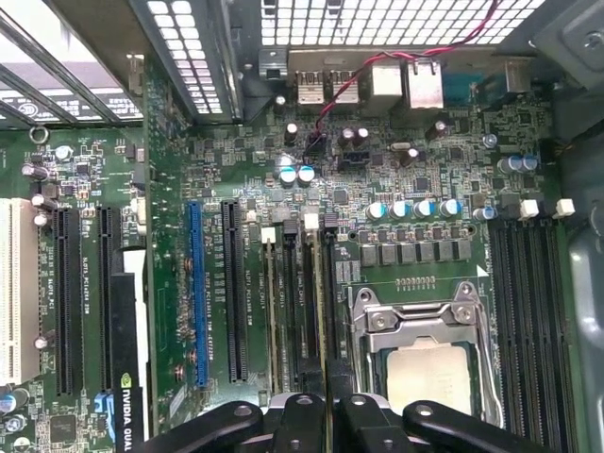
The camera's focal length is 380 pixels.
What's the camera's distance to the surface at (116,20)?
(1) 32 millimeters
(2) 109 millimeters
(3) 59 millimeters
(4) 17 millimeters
(2) 109 millimeters
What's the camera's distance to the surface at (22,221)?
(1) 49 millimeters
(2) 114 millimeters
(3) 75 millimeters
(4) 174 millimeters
(4) 174 millimeters
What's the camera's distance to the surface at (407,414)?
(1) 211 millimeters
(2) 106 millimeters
(2) 106 millimeters
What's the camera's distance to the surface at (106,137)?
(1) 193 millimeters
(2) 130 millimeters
(1) 193 millimeters
